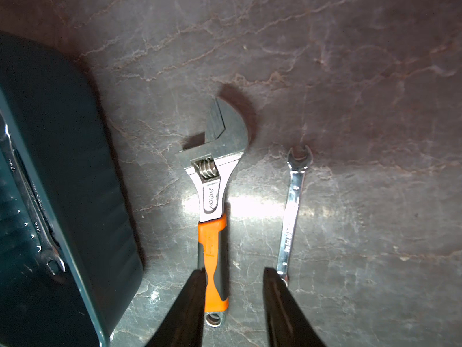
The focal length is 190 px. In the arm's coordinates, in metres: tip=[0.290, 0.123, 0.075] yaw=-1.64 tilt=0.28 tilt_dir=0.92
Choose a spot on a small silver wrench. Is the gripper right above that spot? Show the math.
Small silver wrench: at (299, 164)
Going straight down, the gripper lands at: (253, 212)
Offset right in the picture ≈ 0.031 m
Offset up in the picture ≈ 0.039 m
Picture right, in the arm's axes = (cos(yaw), sin(yaw)) = (cos(-1.64), sin(-1.64)) = (-0.069, -0.998)
Picture up, in the arm's axes = (-sin(yaw), cos(yaw)) = (0.998, -0.069)
Move = offset right × picture right + offset up × picture up = 0.031 × (-0.069, -0.998) + 0.039 × (0.998, -0.069) = (0.037, -0.034) m
New position = tip + move = (0.290, 0.123) + (0.037, -0.034) = (0.327, 0.089) m
Distance to move = √(0.037² + (-0.034)²) = 0.050 m
Lined up (within 0.02 m)? 0.050 ≥ 0.02, so no
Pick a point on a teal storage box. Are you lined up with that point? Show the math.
Teal storage box: at (28, 306)
Going straight down, the gripper lands at: (253, 212)
Offset right in the picture ≈ -0.227 m
Offset up in the picture ≈ -0.112 m
Picture right, in the arm's axes = (cos(yaw), sin(yaw)) = (cos(-1.64), sin(-1.64)) = (-0.069, -0.998)
Picture up, in the arm's axes = (-sin(yaw), cos(yaw)) = (0.998, -0.069)
Move = offset right × picture right + offset up × picture up = -0.227 × (-0.069, -0.998) + (-0.112) × (0.998, -0.069) = (-0.096, 0.234) m
New position = tip + move = (0.290, 0.123) + (-0.096, 0.234) = (0.194, 0.357) m
Distance to move = √((-0.096)² + 0.234²) = 0.253 m
Lined up (within 0.02 m)? 0.253 ≥ 0.02, so no
